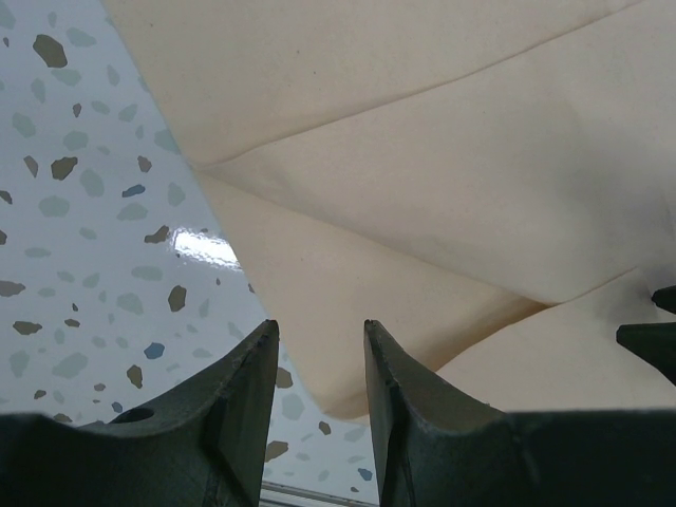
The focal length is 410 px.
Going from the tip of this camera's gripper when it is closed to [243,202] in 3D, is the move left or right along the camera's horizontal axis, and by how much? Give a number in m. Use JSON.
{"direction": "left", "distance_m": 0.062}

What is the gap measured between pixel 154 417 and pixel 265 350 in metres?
0.049

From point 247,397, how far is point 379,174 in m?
0.217

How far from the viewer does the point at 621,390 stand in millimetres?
346

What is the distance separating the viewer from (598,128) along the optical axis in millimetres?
286

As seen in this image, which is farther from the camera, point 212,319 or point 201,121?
point 212,319

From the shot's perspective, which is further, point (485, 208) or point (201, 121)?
point (485, 208)

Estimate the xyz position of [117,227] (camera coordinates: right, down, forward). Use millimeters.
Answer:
(-156, -20, 282)

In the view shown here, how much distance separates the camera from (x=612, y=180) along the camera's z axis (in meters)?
0.295

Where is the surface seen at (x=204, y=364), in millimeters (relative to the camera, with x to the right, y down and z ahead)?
(-106, 82, 311)

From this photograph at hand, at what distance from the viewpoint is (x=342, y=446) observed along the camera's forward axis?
337 millimetres

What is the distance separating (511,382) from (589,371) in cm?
6.8

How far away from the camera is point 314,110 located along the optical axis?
272 mm

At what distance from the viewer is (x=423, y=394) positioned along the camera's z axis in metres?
0.082

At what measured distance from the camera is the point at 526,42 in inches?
10.67

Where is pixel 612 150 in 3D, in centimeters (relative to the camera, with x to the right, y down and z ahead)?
(19.1, -7.6, 29.1)

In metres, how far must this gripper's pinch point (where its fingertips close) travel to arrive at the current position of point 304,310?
0.160

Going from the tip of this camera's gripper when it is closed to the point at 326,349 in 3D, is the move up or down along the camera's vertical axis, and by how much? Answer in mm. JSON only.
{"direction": "down", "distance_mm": 46}

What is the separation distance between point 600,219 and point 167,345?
332 millimetres

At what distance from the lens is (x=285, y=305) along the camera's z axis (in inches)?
11.99

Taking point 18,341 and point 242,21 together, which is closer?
point 242,21

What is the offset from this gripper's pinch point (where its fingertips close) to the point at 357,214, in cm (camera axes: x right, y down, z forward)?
(1.7, -5.4, 14.2)

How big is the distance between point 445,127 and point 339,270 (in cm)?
12.4

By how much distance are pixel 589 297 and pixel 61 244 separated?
37.5cm

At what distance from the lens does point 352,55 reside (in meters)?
0.266
